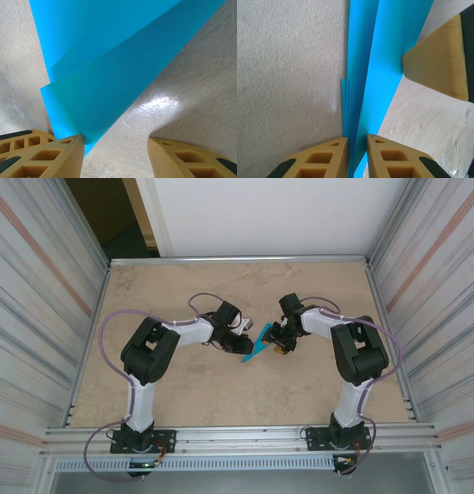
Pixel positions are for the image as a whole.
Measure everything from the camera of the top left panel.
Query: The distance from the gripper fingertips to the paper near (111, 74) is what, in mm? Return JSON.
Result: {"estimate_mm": 47}
